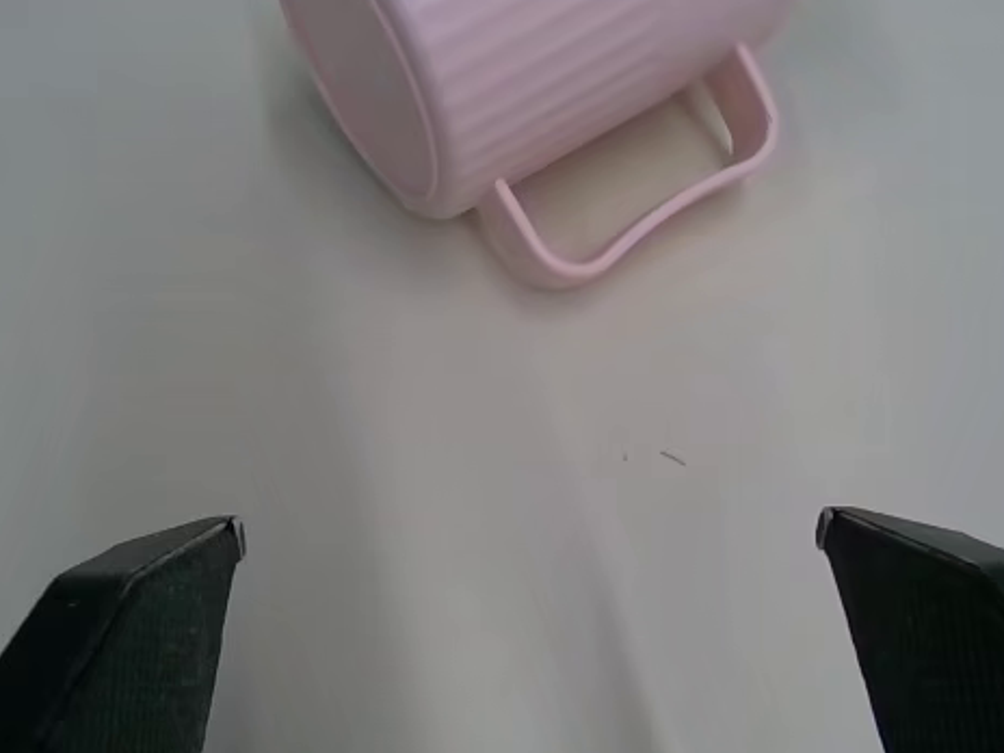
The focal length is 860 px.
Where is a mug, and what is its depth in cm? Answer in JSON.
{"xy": [466, 72], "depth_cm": 16.4}
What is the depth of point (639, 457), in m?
0.201
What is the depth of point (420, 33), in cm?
15.9
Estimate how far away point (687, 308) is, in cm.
21.8
